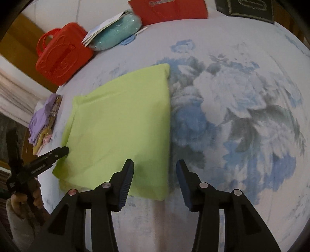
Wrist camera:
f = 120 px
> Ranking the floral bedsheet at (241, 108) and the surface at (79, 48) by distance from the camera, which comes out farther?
Between the surface at (79, 48) and the floral bedsheet at (241, 108), the one that lies farther from the camera is the surface at (79, 48).
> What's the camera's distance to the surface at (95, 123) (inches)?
The depth of the surface at (95, 123) is 8.4 inches.
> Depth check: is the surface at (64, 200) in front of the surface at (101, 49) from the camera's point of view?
yes
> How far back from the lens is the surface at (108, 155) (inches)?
Looking through the camera, the surface at (108, 155) is about 7.0 inches away.
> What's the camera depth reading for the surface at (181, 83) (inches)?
The surface at (181, 83) is at a depth of 7.1 inches.
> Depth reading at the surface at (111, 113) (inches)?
The distance between the lens and the surface at (111, 113) is 8.0 inches.
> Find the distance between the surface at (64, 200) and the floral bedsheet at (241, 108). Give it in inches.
The actual distance between the surface at (64, 200) and the floral bedsheet at (241, 108) is close to 8.3 inches.
